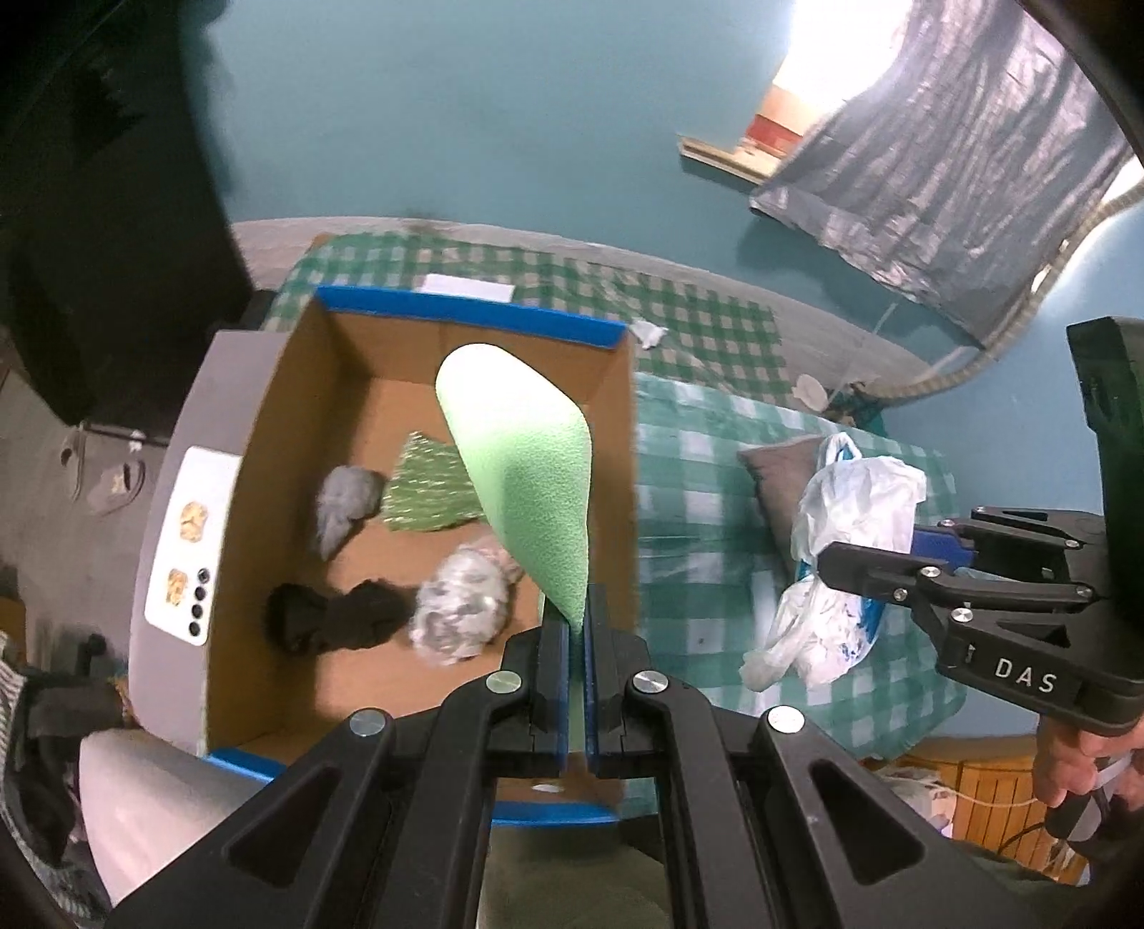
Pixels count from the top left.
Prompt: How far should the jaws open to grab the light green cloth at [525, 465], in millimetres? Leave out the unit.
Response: 32

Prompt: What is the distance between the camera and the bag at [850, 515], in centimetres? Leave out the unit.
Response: 13.9

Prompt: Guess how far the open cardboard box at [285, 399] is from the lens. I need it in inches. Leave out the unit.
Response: 9.4

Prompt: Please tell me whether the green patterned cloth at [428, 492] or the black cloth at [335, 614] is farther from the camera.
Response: green patterned cloth

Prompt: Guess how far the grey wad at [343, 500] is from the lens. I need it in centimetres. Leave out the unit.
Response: 27.7

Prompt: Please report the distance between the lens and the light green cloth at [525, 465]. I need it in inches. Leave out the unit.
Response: 4.3

